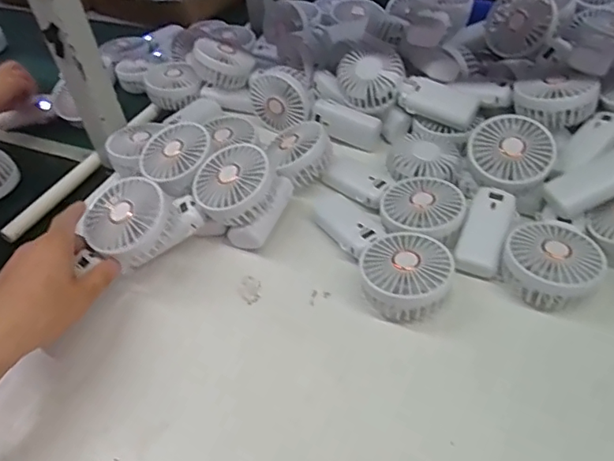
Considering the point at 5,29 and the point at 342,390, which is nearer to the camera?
the point at 342,390

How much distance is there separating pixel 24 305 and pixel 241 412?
194 millimetres

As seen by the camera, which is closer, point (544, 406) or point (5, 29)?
point (544, 406)

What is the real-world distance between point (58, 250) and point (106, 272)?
0.051m

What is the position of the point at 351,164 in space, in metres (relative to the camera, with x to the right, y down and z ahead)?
(0.054, -0.079, 0.625)

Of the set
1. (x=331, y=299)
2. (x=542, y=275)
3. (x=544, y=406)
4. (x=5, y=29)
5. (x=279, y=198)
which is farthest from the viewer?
(x=5, y=29)

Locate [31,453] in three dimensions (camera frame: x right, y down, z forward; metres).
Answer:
(-0.227, 0.184, 0.428)

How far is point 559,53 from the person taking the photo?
25.81 inches

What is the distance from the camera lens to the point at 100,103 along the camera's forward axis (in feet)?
2.174

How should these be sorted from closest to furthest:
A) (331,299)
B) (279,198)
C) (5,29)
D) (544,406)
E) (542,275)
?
(544,406) < (542,275) < (331,299) < (279,198) < (5,29)

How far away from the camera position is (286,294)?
0.528 metres

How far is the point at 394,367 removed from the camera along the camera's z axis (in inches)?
18.14

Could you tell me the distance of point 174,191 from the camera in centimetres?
59.1

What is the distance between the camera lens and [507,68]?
2.219 feet

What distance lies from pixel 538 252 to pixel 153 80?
2.010 ft

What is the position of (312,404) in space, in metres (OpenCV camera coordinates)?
(0.005, 0.148, 0.440)

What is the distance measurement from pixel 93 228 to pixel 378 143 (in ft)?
1.243

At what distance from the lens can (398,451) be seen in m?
0.407

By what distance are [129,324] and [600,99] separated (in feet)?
1.861

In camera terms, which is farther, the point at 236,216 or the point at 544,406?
the point at 236,216

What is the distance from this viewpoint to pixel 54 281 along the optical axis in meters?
0.422

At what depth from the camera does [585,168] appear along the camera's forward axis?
1.745ft
